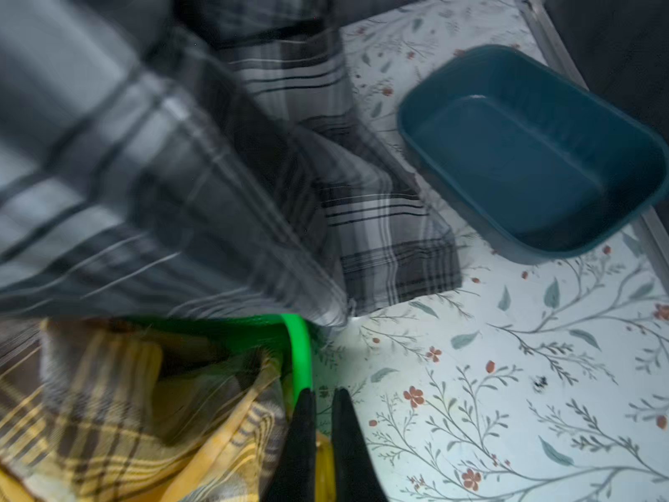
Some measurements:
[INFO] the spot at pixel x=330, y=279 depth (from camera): 7.5in.
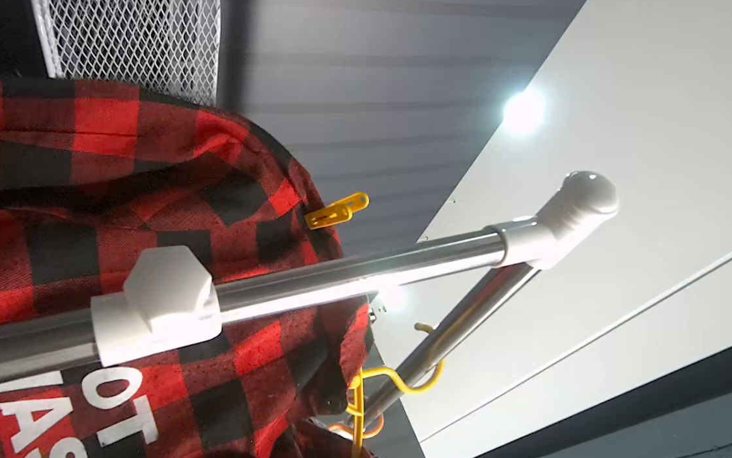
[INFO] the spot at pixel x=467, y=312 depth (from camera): 13.6in.
